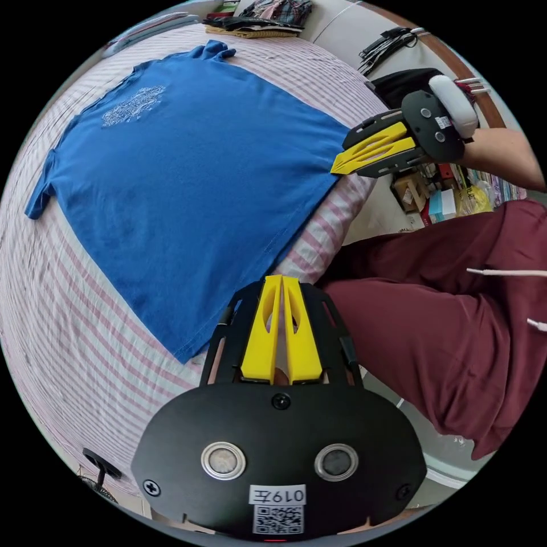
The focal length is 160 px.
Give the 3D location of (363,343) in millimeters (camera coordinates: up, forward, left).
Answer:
(-107, 225, -142)

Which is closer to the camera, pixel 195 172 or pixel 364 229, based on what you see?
pixel 195 172

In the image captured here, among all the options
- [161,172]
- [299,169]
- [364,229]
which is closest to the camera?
[161,172]

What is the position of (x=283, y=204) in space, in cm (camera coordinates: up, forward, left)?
(10.2, 21.3, -1.1)

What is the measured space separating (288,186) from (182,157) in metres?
0.165

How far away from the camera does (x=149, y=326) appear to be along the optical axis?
17.3 centimetres

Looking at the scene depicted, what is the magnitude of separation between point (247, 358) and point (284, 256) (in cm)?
16.8

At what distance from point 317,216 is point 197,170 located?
18.9cm

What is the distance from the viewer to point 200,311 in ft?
0.634

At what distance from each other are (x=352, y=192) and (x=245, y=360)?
0.310 m

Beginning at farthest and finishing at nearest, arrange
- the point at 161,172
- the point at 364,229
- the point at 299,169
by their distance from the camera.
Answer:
the point at 364,229
the point at 299,169
the point at 161,172

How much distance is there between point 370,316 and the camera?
0.730 feet

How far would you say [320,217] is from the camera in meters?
0.233

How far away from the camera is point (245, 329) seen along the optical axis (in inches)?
3.18

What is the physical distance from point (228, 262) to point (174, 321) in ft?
0.352

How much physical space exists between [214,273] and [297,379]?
168 millimetres

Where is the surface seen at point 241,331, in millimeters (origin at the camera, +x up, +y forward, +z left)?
(-28, 80, 18)

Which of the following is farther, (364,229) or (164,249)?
(364,229)

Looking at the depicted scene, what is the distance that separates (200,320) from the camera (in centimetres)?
19.4

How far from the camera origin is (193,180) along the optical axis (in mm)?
177

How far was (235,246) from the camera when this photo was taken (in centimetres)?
20.0

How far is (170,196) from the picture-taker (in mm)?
171
